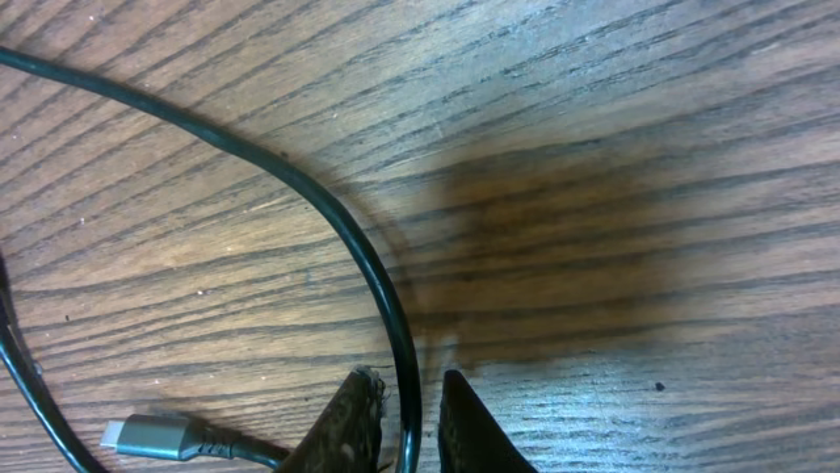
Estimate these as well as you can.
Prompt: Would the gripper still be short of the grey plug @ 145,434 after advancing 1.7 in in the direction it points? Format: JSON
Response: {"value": false}

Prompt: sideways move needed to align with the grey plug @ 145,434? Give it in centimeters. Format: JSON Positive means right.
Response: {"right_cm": -9}

